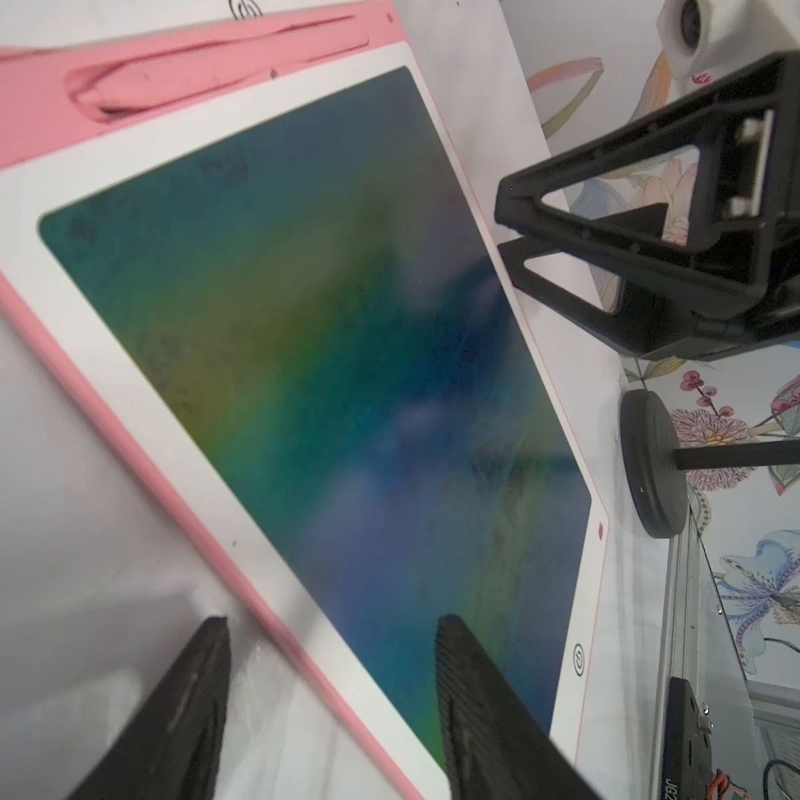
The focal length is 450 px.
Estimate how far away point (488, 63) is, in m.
0.281
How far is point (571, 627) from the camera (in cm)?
22.1
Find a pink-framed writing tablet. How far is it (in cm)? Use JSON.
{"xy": [5, 143], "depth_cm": 8.2}
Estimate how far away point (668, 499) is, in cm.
34.6
